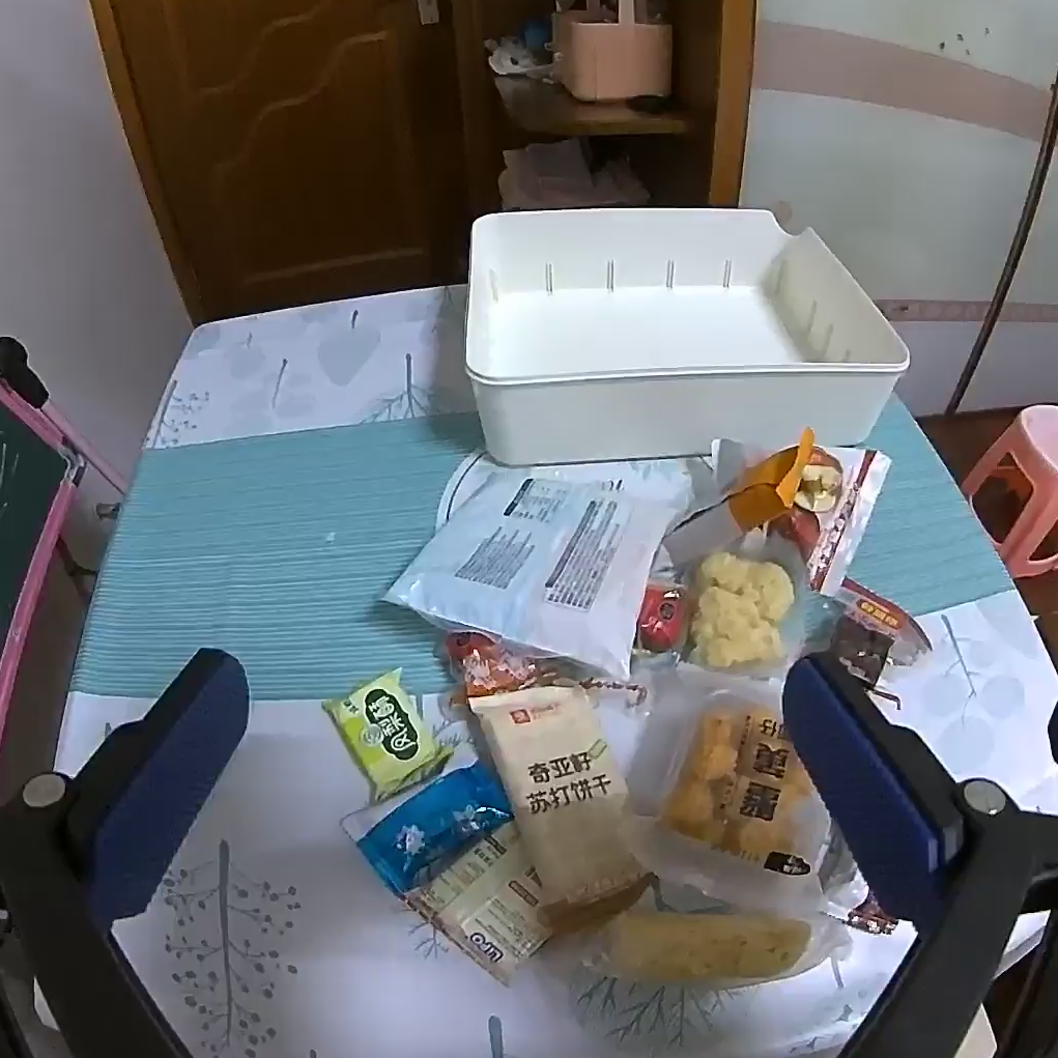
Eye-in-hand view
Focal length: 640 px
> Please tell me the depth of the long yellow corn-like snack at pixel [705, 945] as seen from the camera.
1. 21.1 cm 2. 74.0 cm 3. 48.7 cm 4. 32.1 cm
1.
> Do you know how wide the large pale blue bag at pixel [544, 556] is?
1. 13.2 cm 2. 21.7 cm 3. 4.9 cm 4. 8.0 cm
1.
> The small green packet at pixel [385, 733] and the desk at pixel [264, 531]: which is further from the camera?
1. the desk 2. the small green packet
1.
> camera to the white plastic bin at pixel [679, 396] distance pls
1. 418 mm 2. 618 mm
1.
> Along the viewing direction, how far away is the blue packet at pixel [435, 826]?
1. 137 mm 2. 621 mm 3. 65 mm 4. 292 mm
4.
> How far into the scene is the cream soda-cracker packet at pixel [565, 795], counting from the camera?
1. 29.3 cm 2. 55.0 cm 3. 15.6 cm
1.
